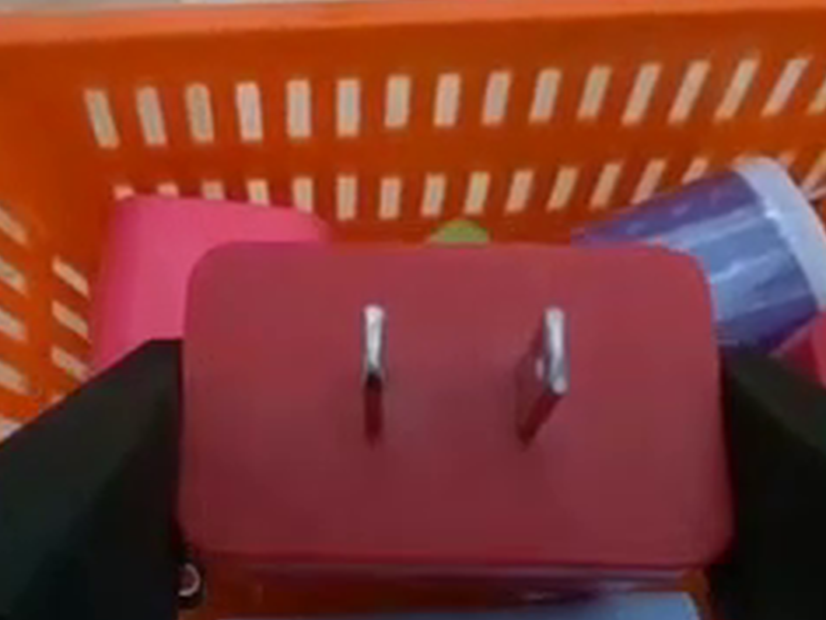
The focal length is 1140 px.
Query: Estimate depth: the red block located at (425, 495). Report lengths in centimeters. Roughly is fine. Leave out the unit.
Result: 9
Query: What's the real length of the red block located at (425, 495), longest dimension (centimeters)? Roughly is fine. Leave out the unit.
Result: 4
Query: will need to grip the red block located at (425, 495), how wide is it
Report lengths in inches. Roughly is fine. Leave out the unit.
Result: 1
